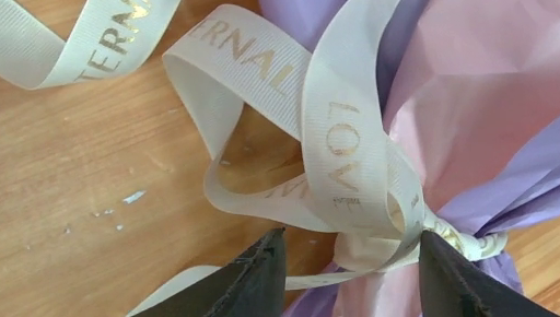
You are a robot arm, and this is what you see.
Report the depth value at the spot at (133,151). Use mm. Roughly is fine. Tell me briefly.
Around 197 millimeters.
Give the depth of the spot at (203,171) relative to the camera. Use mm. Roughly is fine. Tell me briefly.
Approximately 204 millimeters.
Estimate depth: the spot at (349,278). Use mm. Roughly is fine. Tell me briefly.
It's 156 millimeters away.
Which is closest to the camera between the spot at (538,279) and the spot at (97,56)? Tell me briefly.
The spot at (97,56) is the nearer one.
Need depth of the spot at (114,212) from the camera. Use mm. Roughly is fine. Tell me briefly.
Looks like 198 millimeters.
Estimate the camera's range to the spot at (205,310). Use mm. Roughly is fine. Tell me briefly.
It's 85 millimeters away.
